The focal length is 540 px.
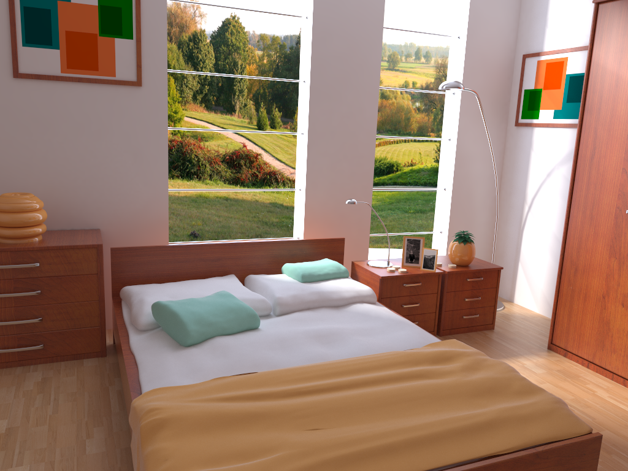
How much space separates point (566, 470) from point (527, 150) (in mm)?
2735

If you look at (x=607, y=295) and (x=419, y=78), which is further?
(x=419, y=78)

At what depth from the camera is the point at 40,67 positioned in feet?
9.46

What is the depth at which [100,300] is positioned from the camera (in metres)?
2.84

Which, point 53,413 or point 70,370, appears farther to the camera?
point 70,370

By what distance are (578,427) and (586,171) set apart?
167 centimetres

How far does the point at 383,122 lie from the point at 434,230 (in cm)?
188

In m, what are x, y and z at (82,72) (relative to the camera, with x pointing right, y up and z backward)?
(-1.26, 0.89, -2.97)

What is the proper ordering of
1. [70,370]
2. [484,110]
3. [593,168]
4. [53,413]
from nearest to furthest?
1. [53,413]
2. [70,370]
3. [593,168]
4. [484,110]

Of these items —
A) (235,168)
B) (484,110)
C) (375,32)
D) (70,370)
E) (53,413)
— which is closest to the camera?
(53,413)

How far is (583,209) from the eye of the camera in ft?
9.96

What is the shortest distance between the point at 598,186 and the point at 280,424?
2.22m

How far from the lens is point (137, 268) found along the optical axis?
3.05 metres

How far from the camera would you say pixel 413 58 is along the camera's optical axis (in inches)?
224

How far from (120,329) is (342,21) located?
2.31 metres

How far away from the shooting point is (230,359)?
222 cm

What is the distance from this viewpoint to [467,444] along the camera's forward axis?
1688 millimetres

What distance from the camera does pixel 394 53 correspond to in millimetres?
5653

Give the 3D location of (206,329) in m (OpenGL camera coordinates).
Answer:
(-0.47, -0.41, -2.36)

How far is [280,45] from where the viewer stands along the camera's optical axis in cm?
543

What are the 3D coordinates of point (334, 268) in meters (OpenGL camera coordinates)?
(0.12, -0.19, -3.17)

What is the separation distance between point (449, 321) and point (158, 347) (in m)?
1.89

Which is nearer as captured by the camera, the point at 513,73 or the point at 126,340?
the point at 126,340
